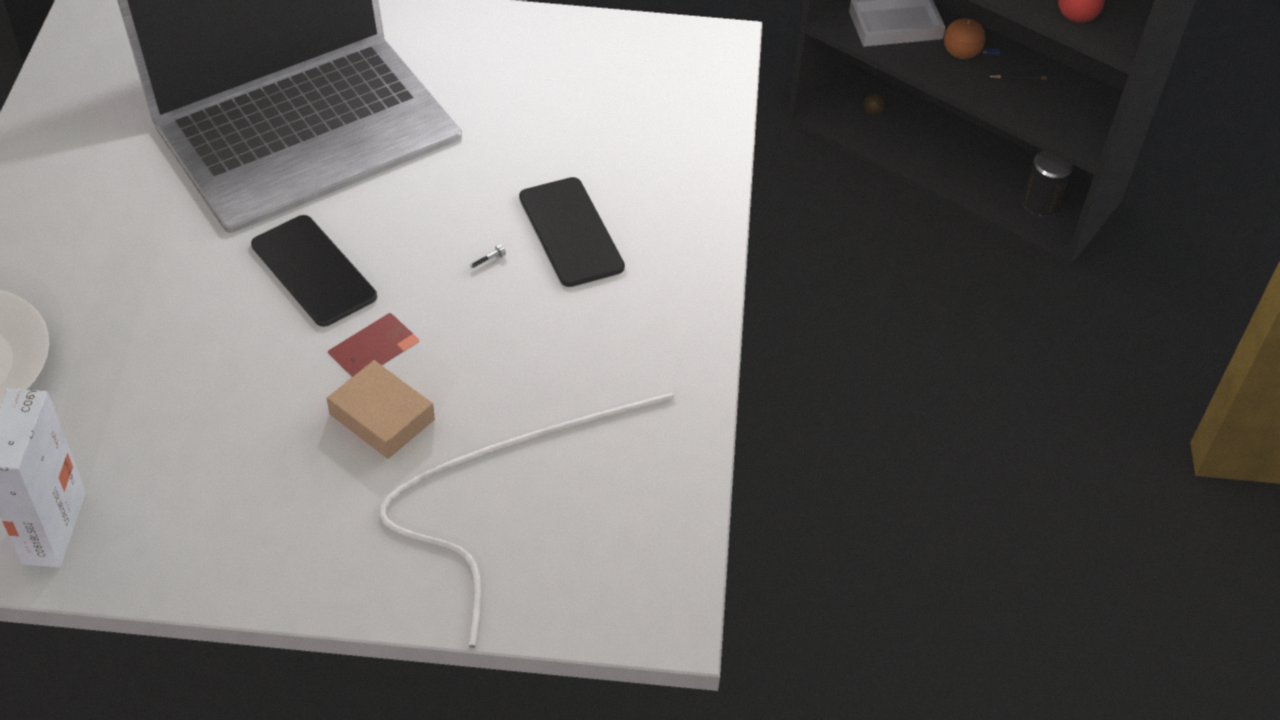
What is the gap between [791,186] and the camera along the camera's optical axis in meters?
3.264

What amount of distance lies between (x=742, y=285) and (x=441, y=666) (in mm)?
975

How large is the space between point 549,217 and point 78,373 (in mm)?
547

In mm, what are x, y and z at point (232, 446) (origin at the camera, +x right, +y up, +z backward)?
(-420, -89, -1723)

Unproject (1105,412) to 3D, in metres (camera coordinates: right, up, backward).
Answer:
(0.817, -0.092, -2.938)

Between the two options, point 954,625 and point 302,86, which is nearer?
point 302,86

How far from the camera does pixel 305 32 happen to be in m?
2.048

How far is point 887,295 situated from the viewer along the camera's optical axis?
309.3cm

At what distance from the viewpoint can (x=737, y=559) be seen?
2.716 m

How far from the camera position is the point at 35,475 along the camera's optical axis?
153.9cm

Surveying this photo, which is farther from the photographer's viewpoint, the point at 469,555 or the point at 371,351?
the point at 371,351

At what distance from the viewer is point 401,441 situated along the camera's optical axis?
5.649 feet

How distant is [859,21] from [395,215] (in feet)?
4.878

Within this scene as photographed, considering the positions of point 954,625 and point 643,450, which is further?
point 954,625

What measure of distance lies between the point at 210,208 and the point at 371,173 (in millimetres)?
189

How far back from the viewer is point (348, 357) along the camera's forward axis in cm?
180.2

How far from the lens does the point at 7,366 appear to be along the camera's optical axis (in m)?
1.773
